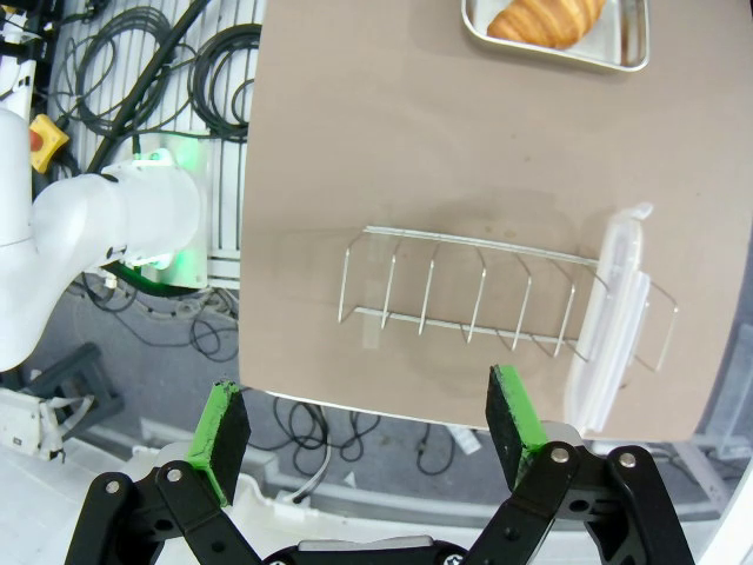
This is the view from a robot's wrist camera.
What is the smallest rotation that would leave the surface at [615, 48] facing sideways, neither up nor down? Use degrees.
88
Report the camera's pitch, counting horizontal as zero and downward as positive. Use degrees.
76
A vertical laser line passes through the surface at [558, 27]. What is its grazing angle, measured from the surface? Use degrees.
61
